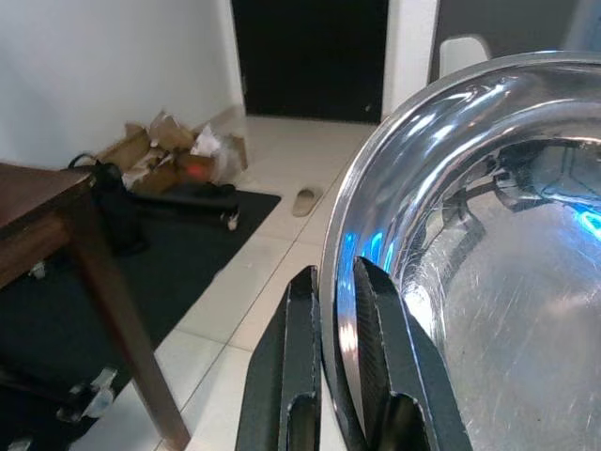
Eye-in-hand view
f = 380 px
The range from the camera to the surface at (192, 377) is 970 millimeters.
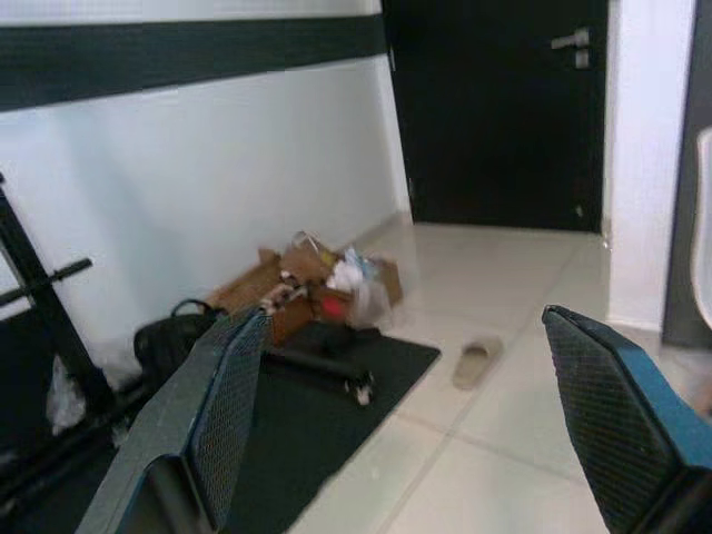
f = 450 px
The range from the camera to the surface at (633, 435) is 74 millimeters.
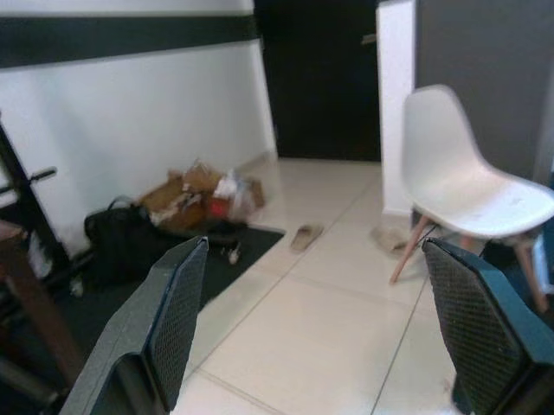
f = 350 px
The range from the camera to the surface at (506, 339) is 70 millimeters.
